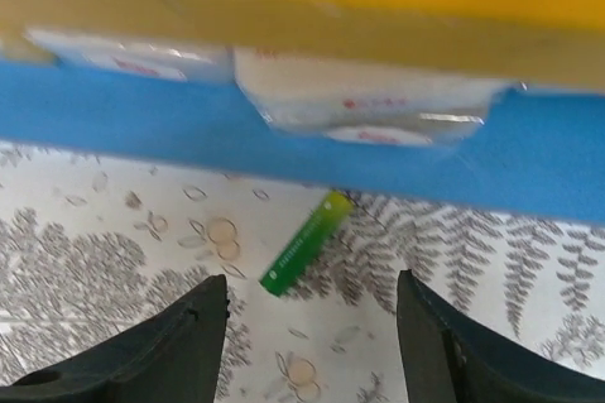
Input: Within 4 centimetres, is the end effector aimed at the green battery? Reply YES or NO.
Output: YES.
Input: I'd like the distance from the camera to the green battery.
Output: 17.9 centimetres.
